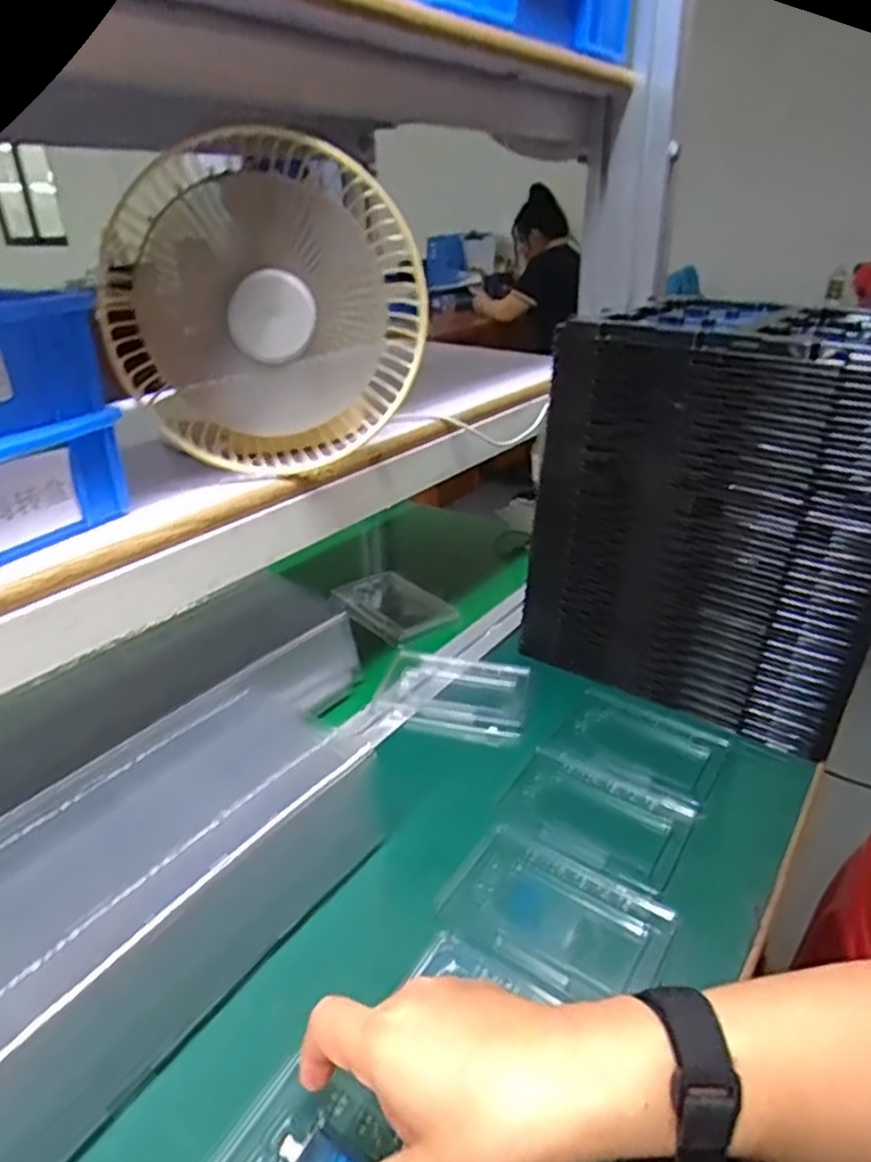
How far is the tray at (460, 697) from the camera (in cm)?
63.0
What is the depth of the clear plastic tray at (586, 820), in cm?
50.6
